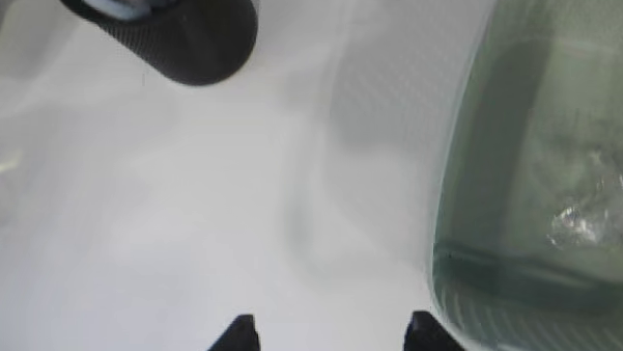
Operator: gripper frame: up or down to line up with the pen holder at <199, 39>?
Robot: up
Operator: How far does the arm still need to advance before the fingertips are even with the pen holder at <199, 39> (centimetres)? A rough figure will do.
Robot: 19
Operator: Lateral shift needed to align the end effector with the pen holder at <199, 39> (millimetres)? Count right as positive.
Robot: -65
